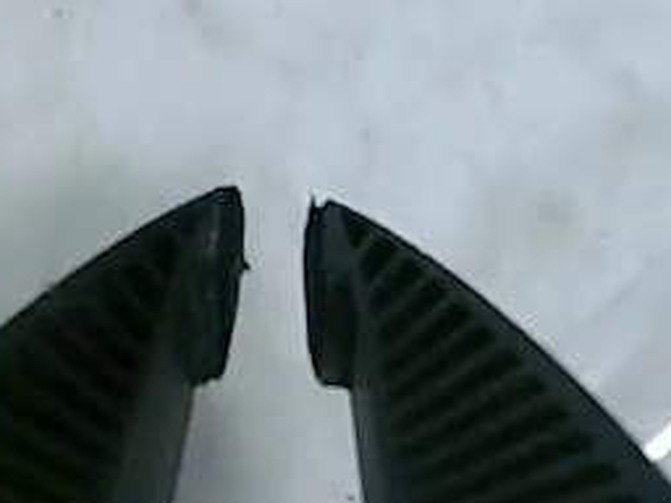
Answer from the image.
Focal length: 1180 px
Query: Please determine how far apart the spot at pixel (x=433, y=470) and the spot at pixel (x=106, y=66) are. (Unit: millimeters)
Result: 110 millimeters
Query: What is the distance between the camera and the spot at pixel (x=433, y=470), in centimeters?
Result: 9.7 centimeters
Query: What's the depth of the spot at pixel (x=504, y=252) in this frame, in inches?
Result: 7.5 inches
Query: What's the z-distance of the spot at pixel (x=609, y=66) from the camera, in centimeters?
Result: 19.8 centimeters
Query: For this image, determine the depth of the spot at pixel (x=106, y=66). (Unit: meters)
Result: 0.186 meters
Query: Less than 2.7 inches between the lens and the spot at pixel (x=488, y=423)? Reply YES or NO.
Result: NO
